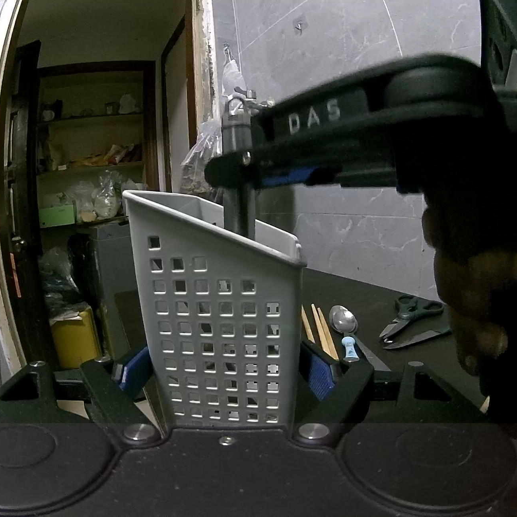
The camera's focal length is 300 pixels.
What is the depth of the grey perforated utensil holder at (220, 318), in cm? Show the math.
Actual span ≈ 6.9 cm
Opposite edges: (141, 309), (298, 308)
Span in pixels = √((298 − 141)² + (309 − 308)²) = 157 px
Depth = focal length × actual span / span in pixels = 300 × 6.9 / 157 = 13.2 cm
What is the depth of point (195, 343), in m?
0.130
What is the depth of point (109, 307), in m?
1.255
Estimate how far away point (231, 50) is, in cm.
85.6
